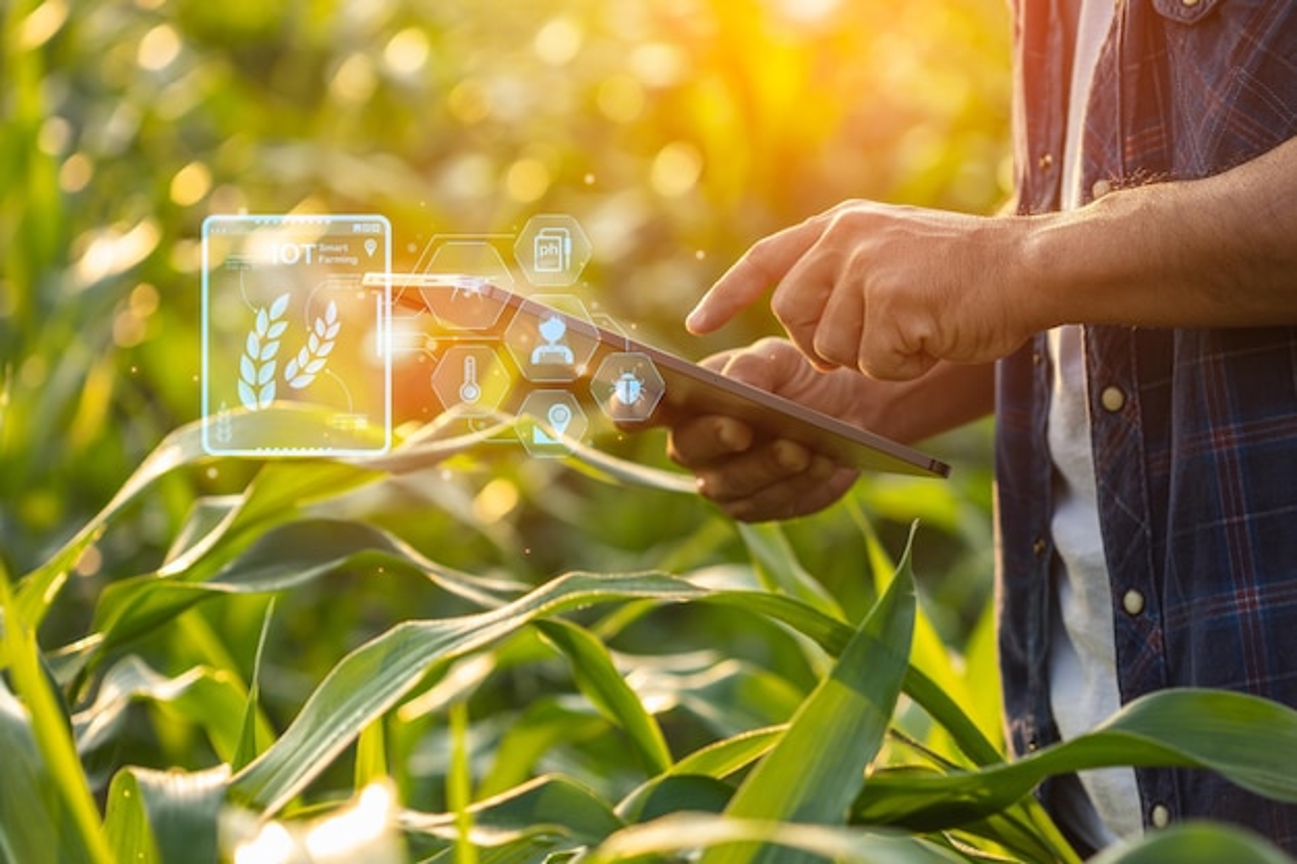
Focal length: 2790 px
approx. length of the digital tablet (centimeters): 24
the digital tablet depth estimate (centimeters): 110
